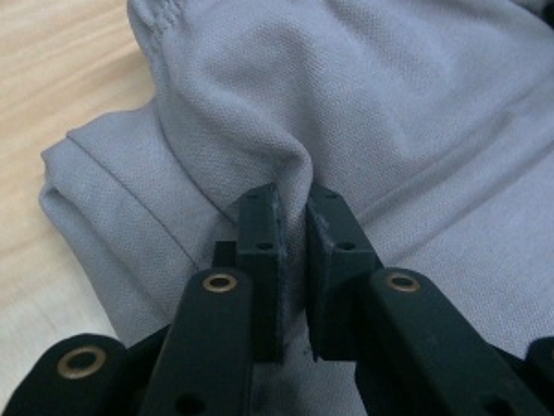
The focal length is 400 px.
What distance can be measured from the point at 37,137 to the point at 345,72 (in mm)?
104

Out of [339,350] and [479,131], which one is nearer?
[339,350]

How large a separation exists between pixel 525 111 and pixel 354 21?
6.0 centimetres

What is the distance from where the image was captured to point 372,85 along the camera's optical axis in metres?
0.100

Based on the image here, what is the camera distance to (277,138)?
0.309ft

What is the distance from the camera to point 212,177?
3.82 inches

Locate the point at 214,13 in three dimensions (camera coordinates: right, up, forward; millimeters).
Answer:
(-16, 50, 101)

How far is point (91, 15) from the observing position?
0.521 ft

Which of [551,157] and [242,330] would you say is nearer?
[242,330]

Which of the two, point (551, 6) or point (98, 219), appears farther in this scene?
point (551, 6)

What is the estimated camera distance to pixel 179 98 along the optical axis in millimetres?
97

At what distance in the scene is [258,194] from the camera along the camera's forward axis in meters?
0.095

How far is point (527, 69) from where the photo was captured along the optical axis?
12.5 centimetres

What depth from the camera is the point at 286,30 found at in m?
0.095

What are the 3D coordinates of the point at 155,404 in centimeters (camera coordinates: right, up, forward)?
(-1.5, -2.4, 4.7)

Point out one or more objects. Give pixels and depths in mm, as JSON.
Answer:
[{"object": "grey cloth", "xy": [247, 105], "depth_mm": 96}]

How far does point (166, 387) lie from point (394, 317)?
1.37 inches

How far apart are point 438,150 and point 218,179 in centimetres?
5.7
